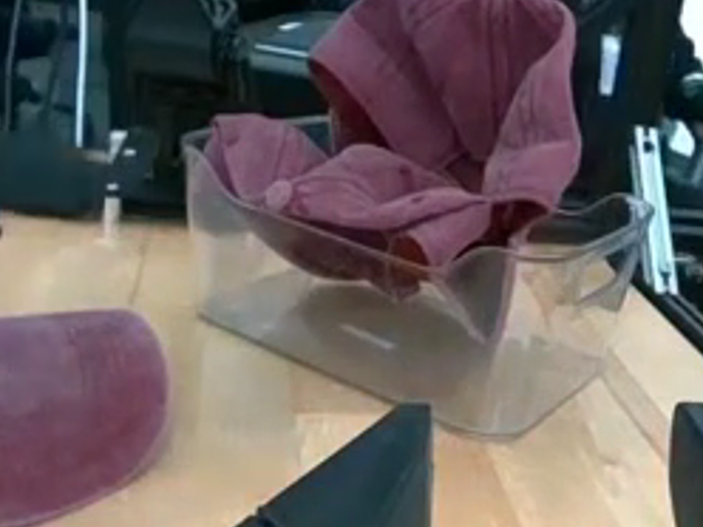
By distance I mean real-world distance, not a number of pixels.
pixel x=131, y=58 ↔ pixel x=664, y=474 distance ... 48.1 centimeters
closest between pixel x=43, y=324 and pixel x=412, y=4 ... pixel x=43, y=324
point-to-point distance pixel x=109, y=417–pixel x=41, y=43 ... 103.2 centimeters
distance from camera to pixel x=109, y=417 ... 41.5 centimeters
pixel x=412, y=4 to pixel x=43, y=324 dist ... 25.8 centimeters
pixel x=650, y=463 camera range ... 47.3 centimeters
